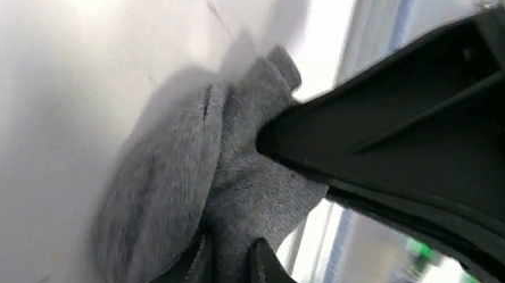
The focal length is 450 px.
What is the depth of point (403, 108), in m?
0.143
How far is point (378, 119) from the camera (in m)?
0.144
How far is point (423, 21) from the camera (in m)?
0.368
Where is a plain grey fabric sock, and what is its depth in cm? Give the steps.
Pixel: (196, 176)
Edges: (136, 145), (297, 223)
Apparent span = sqrt((297 - 136)^2 + (223 - 145)^2) = 179 px
Actual span ≈ 5.9 cm
Distance from the camera = focal length * actual span / apparent span = 450 * 5.9 / 179 = 14.8 cm
